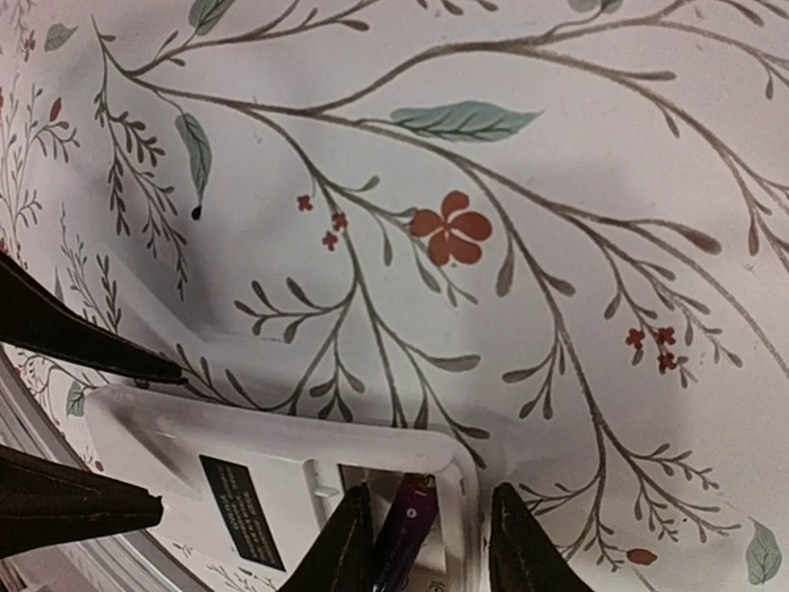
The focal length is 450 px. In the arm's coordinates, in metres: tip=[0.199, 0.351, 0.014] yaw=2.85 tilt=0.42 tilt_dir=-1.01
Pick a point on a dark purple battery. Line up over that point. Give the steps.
Dark purple battery: pixel (414, 509)
Spot straight below the gripper: (429, 503)
Offset right in the image ≈ -0.001 m
Offset up in the image ≈ 0.005 m
Image right, in the arm's axes = (cos(yaw), sin(yaw)) = (cos(2.85), sin(2.85)) = (-0.958, 0.287)
Image up, in the arm's axes = (-sin(yaw), cos(yaw)) = (-0.287, -0.958)
Move = offset right × image right + offset up × image up = -0.001 × (-0.958, 0.287) + 0.005 × (-0.287, -0.958) = (0.000, -0.005) m
New position = tip + move = (0.199, 0.351) + (0.000, -0.005) = (0.199, 0.346) m
Length of the move = √(0.000² + (-0.005)²) = 0.005 m
Already lined up (within 0.02 m)? 0.005 < 0.02, so yes
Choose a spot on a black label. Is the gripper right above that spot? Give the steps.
Black label: pixel (229, 479)
Spot straight below the gripper: (429, 503)
Offset right in the image ≈ -0.049 m
Offset up in the image ≈ 0.002 m
Image right, in the arm's axes = (cos(yaw), sin(yaw)) = (cos(2.85), sin(2.85)) = (-0.958, 0.287)
Image up, in the arm's axes = (-sin(yaw), cos(yaw)) = (-0.287, -0.958)
Move = offset right × image right + offset up × image up = -0.049 × (-0.958, 0.287) + 0.002 × (-0.287, -0.958) = (0.046, -0.016) m
New position = tip + move = (0.199, 0.351) + (0.046, -0.016) = (0.245, 0.335) m
Length of the move = √(0.046² + (-0.016)²) = 0.049 m
Lined up (within 0.02 m)? 0.049 ≥ 0.02, so no
